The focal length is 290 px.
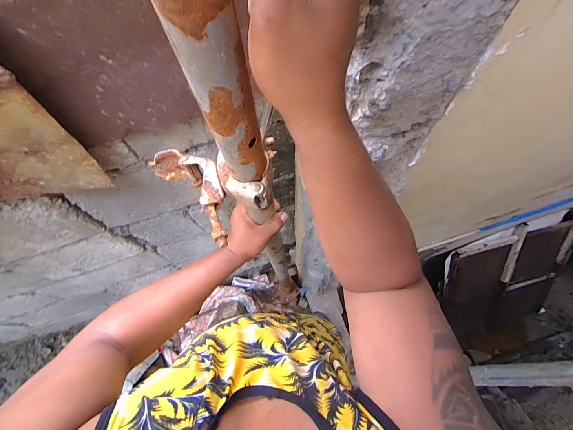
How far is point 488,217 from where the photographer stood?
4.645ft

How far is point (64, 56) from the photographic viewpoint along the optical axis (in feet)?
1.183

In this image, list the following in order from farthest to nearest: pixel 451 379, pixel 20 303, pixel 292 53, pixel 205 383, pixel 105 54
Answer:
pixel 20 303, pixel 105 54, pixel 205 383, pixel 451 379, pixel 292 53

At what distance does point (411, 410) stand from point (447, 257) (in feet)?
7.565

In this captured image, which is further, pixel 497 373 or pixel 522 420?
pixel 522 420

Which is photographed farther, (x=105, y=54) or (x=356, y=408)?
(x=105, y=54)

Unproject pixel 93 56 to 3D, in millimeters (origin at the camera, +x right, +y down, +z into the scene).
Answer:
(-249, -205, 371)

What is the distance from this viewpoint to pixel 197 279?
44.2 centimetres

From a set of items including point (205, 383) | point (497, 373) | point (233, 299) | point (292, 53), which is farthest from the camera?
point (233, 299)

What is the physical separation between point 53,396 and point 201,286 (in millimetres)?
222

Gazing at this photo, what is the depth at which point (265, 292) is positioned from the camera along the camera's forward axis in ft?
5.454

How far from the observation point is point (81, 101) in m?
0.413

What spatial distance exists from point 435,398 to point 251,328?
25.2cm

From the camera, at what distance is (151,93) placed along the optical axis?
17.12 inches

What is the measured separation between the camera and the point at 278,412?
261 mm

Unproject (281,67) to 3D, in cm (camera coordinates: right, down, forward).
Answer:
(-0.3, -8.4, 16.5)

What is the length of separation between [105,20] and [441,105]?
0.435 metres

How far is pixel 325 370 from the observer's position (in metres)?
0.310

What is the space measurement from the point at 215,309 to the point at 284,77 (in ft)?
5.125

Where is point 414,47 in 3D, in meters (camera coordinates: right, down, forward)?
(0.132, -0.173, 0.297)

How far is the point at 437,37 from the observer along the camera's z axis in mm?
291

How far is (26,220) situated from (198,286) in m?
0.440

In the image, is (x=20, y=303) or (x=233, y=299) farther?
(x=233, y=299)
